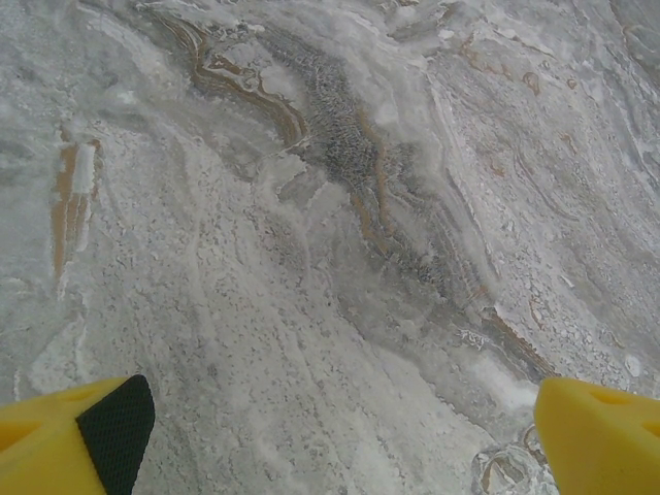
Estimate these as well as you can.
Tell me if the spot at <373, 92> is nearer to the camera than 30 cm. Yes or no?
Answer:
Yes
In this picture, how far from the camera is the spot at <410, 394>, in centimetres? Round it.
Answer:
16 cm
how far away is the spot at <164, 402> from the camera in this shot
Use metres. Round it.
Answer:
0.13 m
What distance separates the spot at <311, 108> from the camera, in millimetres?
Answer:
185 mm
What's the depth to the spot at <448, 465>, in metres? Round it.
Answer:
0.16 m
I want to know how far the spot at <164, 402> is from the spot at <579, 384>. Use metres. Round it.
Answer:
0.12 m
